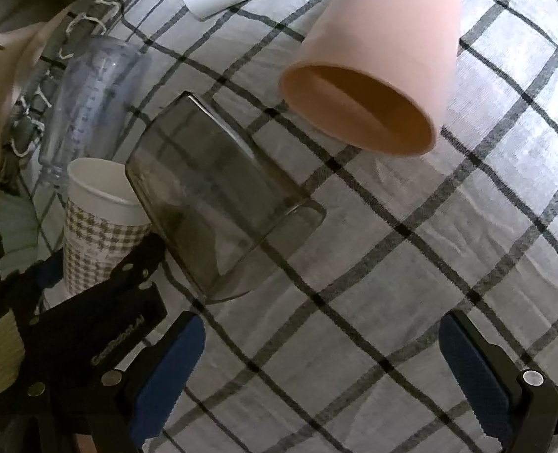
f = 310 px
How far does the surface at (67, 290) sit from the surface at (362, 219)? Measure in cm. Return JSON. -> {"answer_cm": 20.2}
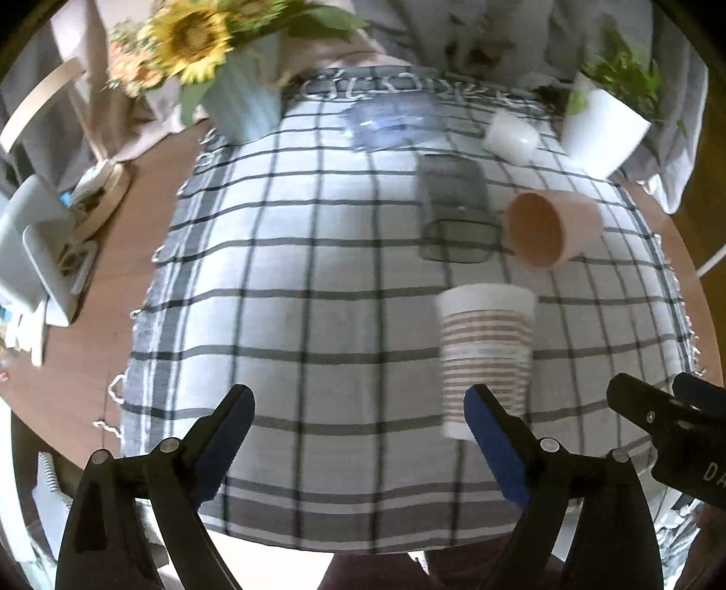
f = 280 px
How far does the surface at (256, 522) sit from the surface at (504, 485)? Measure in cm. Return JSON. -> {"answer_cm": 19.0}
